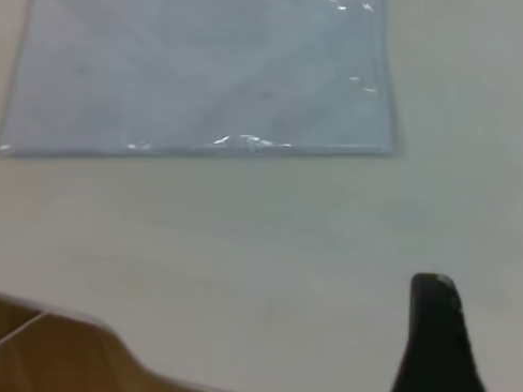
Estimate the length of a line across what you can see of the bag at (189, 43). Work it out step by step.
Real span ≈ 31.3 cm
Edge pixels: (20, 44), (384, 42)
Span in pixels = √((384 - 20)² + (44 - 42)²) = 364 px
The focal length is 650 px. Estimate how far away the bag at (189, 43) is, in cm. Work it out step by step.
Distance = focal length × real span / span in pixels = 650 × 31.3 / 364 = 55.9 cm
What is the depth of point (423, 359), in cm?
9.5
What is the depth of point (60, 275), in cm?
46.0
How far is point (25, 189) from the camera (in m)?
0.491
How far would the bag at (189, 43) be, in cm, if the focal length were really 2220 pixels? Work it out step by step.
Distance = focal length × real span / span in pixels = 2220 × 31.3 / 364 = 190.9 cm
